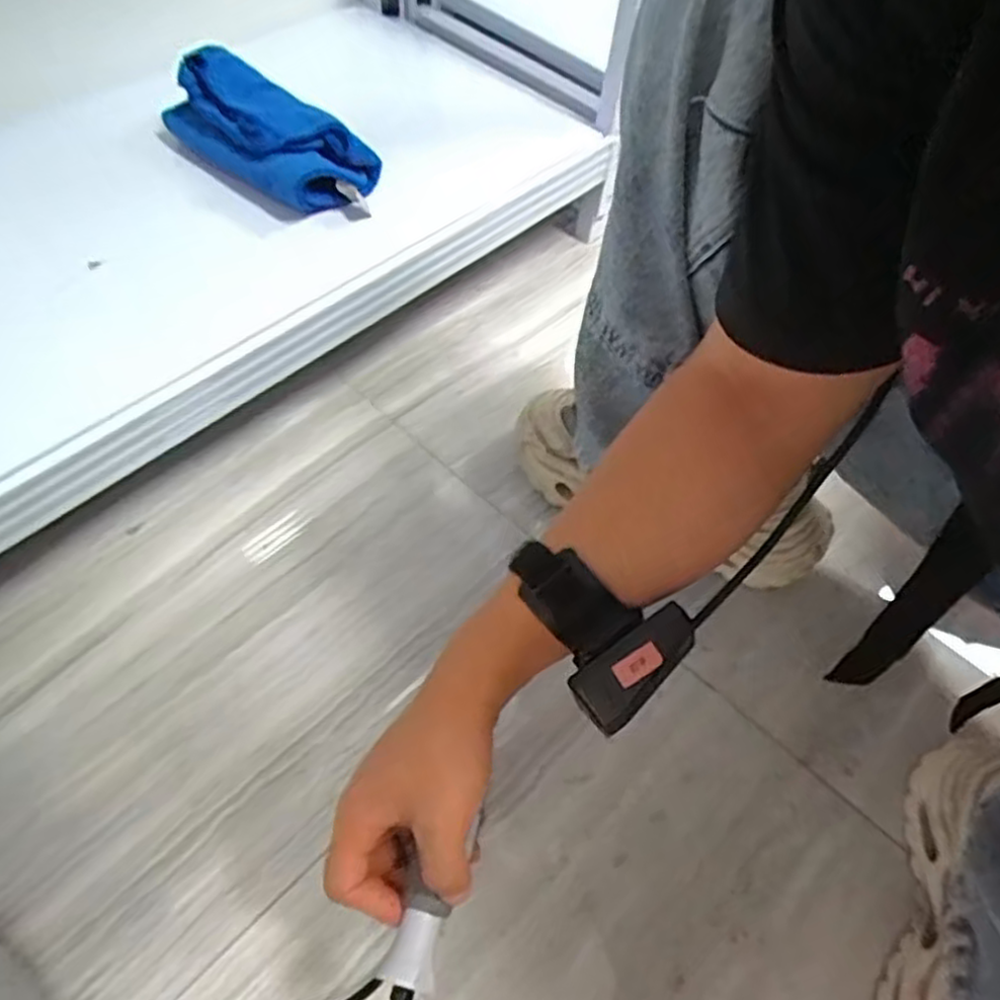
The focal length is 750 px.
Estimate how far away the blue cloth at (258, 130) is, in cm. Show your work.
Edges: (177, 72), (371, 193)
Real size ≈ 20.6 cm
Size in pixels = sqrt((371 - 177)^2 + (193 - 72)^2) = 229 px
Depth = focal length * real size / size in pixels = 750 * 20.6 / 229 = 67.5 cm
